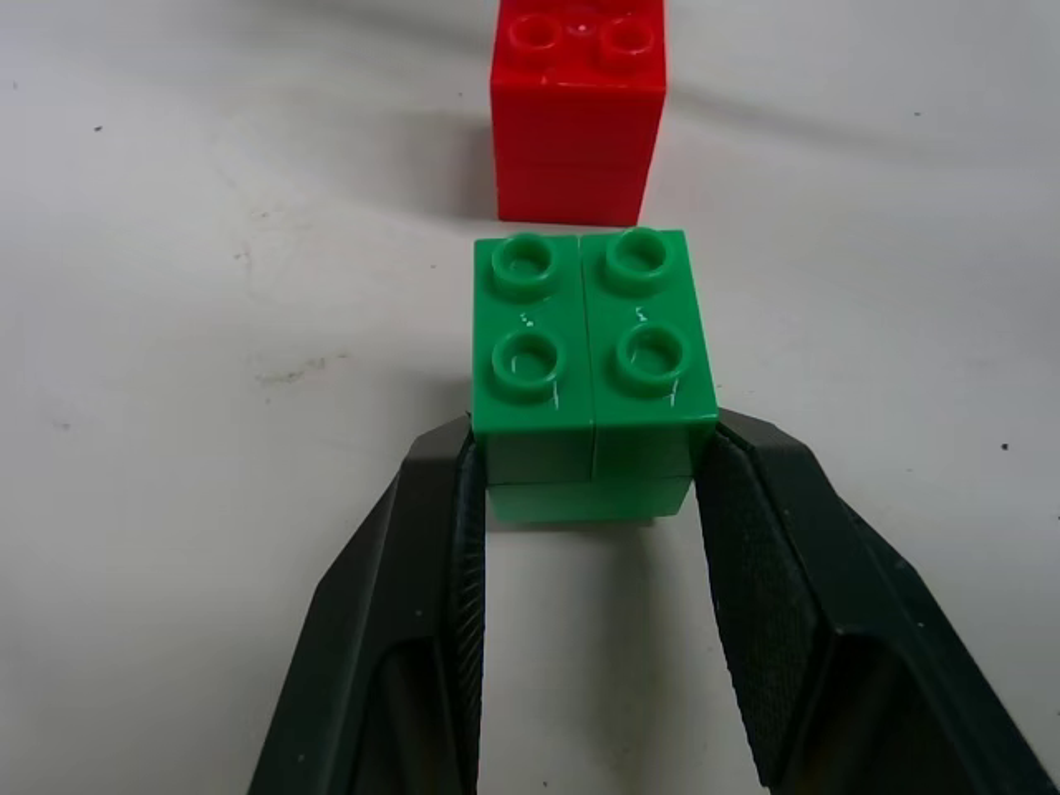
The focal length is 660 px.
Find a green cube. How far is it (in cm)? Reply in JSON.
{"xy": [532, 380], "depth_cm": 9.1}
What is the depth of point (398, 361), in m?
0.134
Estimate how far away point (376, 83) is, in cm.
16.8
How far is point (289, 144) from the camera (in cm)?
16.2
